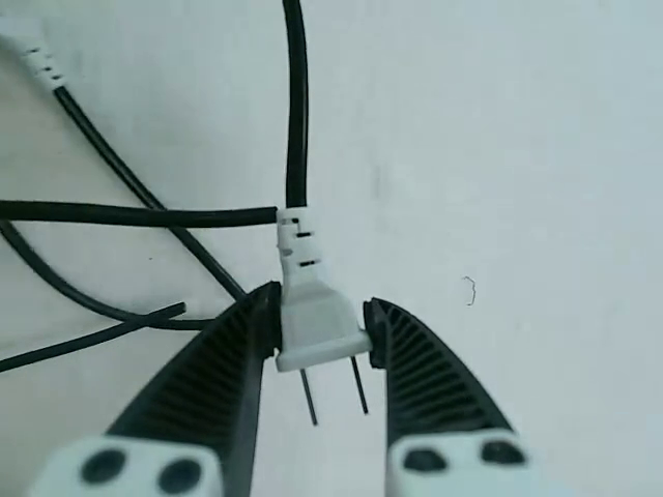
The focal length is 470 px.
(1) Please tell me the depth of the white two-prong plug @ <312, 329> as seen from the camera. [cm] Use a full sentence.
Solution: In camera coordinates, the white two-prong plug @ <312, 329> has a depth of 12.0 centimetres.
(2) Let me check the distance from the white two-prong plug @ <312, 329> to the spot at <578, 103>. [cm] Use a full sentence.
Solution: The Euclidean distance from the white two-prong plug @ <312, 329> to the spot at <578, 103> measures 17.0 centimetres.
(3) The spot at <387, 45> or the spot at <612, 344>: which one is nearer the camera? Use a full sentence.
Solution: Of the spot at <387, 45> and the spot at <612, 344>, the shallower in depth is the spot at <387, 45>.
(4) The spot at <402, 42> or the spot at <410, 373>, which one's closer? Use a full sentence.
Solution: In this photo, of the spot at <410, 373> and the spot at <402, 42>, the one closer to the camera is the spot at <410, 373>.
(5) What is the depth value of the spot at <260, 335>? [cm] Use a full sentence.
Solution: From where the picture was taken, the spot at <260, 335> is about 11.4 centimetres away.
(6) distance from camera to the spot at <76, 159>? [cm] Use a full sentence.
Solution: From the lens, the spot at <76, 159> is about 18.6 centimetres away.
